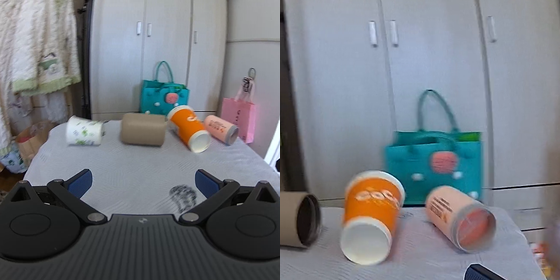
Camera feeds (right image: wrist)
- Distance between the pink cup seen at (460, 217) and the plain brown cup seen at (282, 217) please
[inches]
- It comes to 8.5 inches.
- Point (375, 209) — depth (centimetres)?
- Roughly 35.8 centimetres from the viewpoint.
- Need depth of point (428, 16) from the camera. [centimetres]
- Approximately 104.5 centimetres.
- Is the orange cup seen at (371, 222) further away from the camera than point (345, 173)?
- no
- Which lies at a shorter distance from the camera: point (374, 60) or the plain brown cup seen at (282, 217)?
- The plain brown cup seen at (282, 217), I think.
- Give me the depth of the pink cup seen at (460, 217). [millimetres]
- The pink cup seen at (460, 217) sits about 350 millimetres away.
